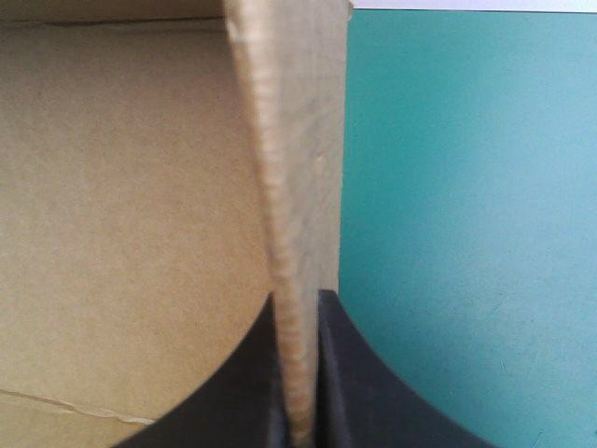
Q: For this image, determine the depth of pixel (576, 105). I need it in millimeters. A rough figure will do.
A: 448
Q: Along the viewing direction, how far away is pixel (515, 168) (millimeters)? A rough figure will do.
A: 445
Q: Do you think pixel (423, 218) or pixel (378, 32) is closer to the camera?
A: pixel (423, 218)
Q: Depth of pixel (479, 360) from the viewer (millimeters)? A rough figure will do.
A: 391
